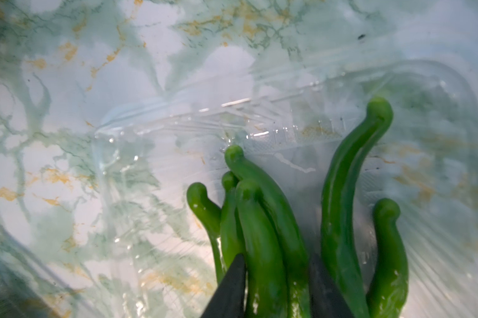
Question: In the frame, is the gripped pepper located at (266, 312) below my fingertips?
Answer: Yes.

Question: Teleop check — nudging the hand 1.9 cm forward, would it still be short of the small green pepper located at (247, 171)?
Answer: yes

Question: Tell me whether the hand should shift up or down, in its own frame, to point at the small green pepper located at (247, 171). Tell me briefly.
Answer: Go up.

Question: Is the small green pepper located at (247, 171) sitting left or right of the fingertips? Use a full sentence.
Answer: Relative to my fingers, the small green pepper located at (247, 171) is on my left.

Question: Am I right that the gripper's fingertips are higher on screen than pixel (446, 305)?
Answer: Yes.

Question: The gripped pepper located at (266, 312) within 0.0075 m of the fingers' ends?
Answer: no

